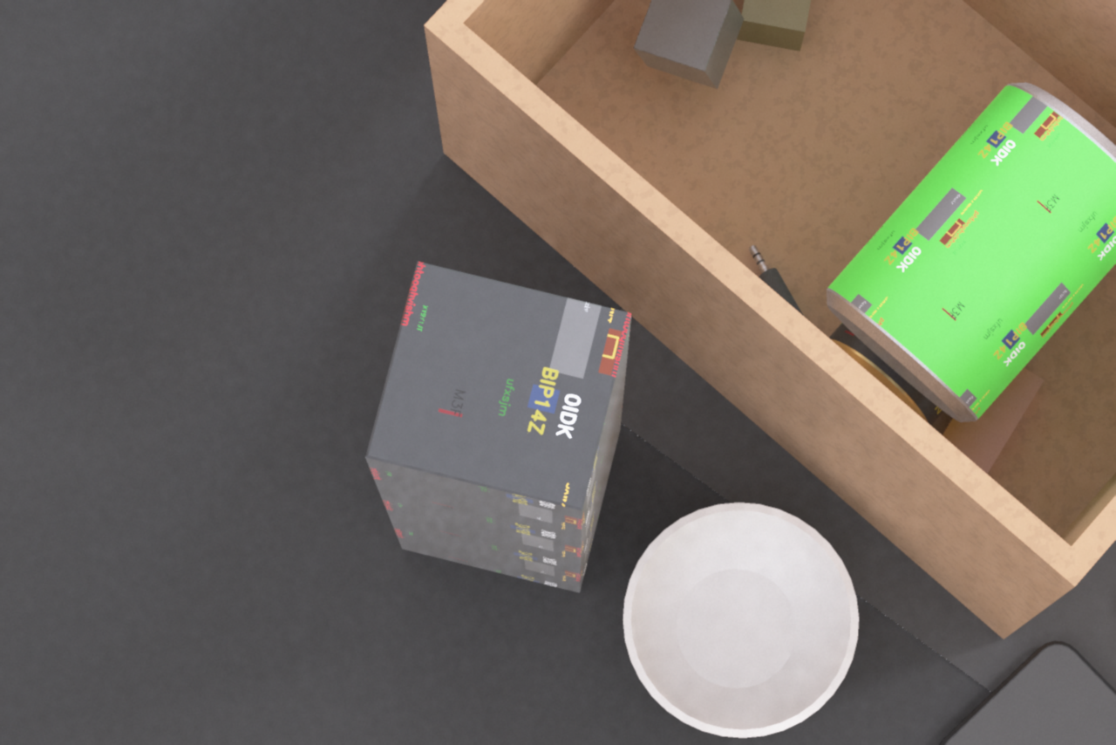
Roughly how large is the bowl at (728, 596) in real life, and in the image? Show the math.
Physical size ~ 9.0 cm
Edges: (688, 515), (793, 725)
Size in pixels = sqrt((793 - 688)**2 + (725 - 515)**2) = 235 px
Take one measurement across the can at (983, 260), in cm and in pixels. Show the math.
Physical size ~ 11.3 cm
Edges: (891, 366), (1099, 131)
Size in pixels = sqrt((1099 - 891)**2 + (366 - 131)**2) = 314 px
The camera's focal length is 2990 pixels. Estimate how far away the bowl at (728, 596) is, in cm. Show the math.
Depth = focal length * physical size / size in pixels = 2990 * 9.0 / 235 = 114.5 cm
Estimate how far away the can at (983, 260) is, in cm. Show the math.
Depth = focal length * physical size / size in pixels = 2990 * 11.3 / 314 = 107.6 cm
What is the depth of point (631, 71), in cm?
122.8
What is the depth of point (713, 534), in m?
1.18
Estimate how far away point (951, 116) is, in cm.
122.4
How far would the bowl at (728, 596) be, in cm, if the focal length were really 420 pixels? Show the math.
Depth = focal length * physical size / size in pixels = 420 * 9.0 / 235 = 16.1 cm
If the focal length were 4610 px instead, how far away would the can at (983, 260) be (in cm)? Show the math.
Depth = focal length * physical size / size in pixels = 4610 * 11.3 / 314 = 165.9 cm
